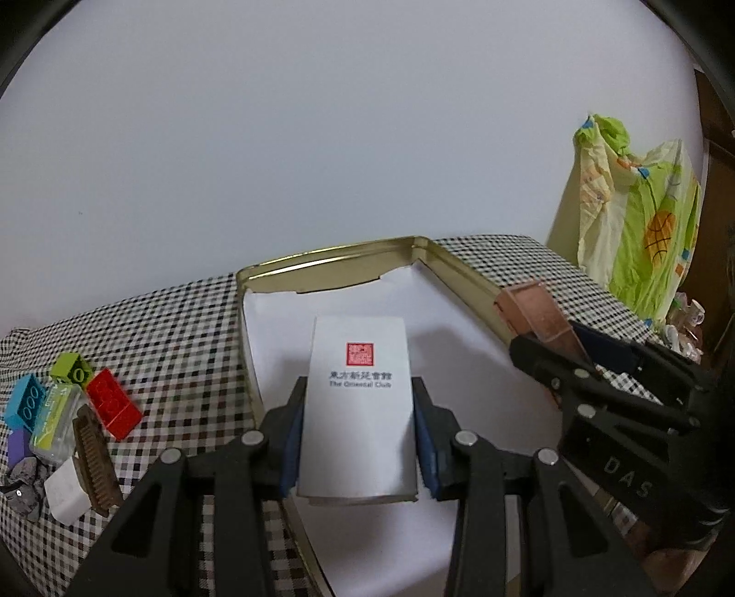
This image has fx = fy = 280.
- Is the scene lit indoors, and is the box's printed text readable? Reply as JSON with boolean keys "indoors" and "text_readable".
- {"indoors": true, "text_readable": true}
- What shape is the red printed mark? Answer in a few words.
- Roughly square
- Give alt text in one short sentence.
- A black gripper holds a small white box above an open gold-rimmed tray on a checked tablecloth.
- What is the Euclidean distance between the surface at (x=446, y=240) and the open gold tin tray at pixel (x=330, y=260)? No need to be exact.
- roughly 0.23 m
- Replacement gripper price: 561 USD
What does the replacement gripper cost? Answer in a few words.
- 561 USD
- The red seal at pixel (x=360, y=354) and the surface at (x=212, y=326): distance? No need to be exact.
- Roughly 0.20 m.
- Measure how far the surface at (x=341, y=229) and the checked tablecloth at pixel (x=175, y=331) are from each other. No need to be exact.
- Close to 0.24 m.
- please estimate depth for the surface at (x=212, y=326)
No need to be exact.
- 0.26 m or so.
